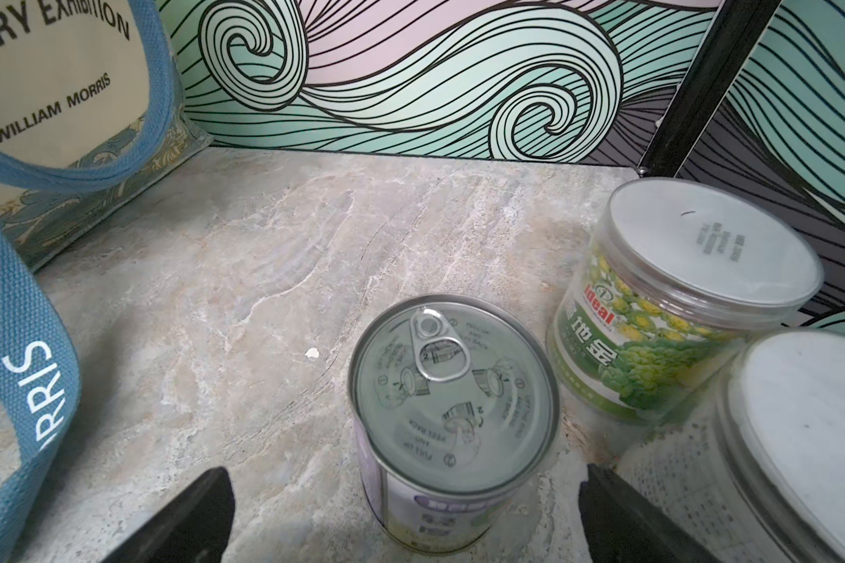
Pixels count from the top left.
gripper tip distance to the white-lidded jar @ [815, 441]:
11.9 centimeters
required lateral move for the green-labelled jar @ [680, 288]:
right
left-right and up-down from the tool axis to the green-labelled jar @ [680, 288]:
right: 11.3 centimeters, up: 2.3 centimeters
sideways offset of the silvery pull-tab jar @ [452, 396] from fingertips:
right: 1.6 centimeters
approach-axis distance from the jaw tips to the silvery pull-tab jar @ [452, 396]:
3.3 centimeters
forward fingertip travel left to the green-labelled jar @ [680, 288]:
6.9 centimeters
